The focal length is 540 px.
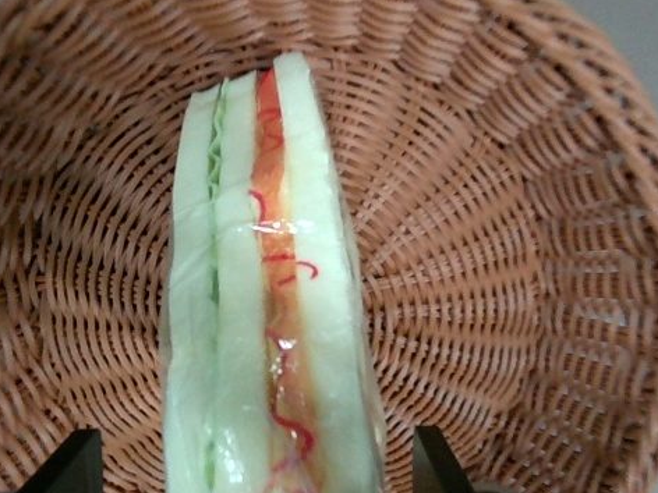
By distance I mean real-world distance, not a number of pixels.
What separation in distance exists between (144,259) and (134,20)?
0.303 ft

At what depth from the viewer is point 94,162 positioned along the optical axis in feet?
0.701

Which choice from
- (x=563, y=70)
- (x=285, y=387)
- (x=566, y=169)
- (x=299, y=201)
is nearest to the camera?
(x=285, y=387)

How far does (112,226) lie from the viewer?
218mm

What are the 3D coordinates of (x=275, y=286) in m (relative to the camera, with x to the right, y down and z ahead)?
(-0.014, 0.010, 0.140)

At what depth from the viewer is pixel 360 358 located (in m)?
0.138

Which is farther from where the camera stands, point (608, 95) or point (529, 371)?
point (529, 371)

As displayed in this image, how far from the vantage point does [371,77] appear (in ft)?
0.687

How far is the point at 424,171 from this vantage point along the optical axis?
215mm

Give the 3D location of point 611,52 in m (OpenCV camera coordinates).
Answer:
(0.090, -0.062, 0.169)

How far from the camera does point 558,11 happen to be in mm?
166

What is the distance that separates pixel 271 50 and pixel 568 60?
10.7 centimetres

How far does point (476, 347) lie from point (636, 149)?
3.97 inches

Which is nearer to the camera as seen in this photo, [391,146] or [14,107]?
[14,107]

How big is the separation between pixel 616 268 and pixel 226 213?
14.7 centimetres

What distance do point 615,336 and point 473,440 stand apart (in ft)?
0.259

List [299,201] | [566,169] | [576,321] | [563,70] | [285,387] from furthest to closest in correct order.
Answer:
[576,321] → [566,169] → [563,70] → [299,201] → [285,387]

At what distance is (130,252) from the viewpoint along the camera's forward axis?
0.720ft

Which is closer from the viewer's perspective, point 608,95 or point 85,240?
point 608,95

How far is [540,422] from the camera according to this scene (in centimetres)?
23.4

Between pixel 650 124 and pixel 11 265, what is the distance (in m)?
0.240

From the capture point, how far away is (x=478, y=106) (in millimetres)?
208

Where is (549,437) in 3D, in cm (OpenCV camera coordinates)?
(9.3, 8.0, 22.9)
